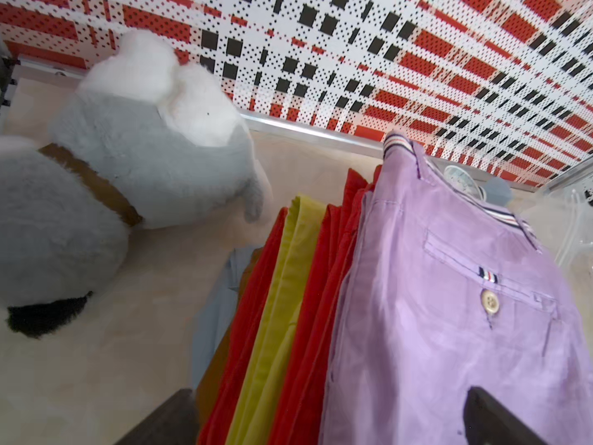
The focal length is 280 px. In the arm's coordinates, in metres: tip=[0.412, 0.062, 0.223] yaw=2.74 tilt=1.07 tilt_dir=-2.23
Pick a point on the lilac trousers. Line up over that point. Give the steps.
Lilac trousers: pixel (422, 339)
Spot straight below the gripper: (277, 409)
Offset right in the picture ≈ 0.061 m
Offset up in the picture ≈ 0.029 m
Picture right, in the arm's axes = (cos(yaw), sin(yaw)) = (cos(2.74), sin(2.74)) = (-0.920, 0.391)
Picture up, in the arm's axes = (-sin(yaw), cos(yaw)) = (-0.391, -0.920)
Move = offset right × picture right + offset up × picture up = 0.061 × (-0.920, 0.391) + 0.029 × (-0.391, -0.920) = (-0.067, -0.003) m
Goal = tip + move = (0.412, 0.062) + (-0.067, -0.003) = (0.345, 0.059) m
Distance to move = √((-0.067)² + (-0.003)²) = 0.067 m
Lined up before moving (within 0.02 m)? 0.067 ≥ 0.02, so no
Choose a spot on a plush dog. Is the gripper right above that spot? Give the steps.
Plush dog: pixel (34, 212)
Spot straight below the gripper: (277, 409)
Offset right in the picture ≈ -0.159 m
Offset up in the picture ≈ 0.105 m
Picture right, in the arm's axes = (cos(yaw), sin(yaw)) = (cos(2.74), sin(2.74)) = (-0.920, 0.391)
Picture up, in the arm's axes = (-sin(yaw), cos(yaw)) = (-0.391, -0.920)
Move = offset right × picture right + offset up × picture up = -0.159 × (-0.920, 0.391) + 0.105 × (-0.391, -0.920) = (0.105, -0.159) m
Goal = tip + move = (0.412, 0.062) + (0.105, -0.159) = (0.517, -0.097) m
Distance to move = √(0.105² + (-0.159)²) = 0.191 m
Lined up (within 0.02 m)? 0.191 ≥ 0.02, so no
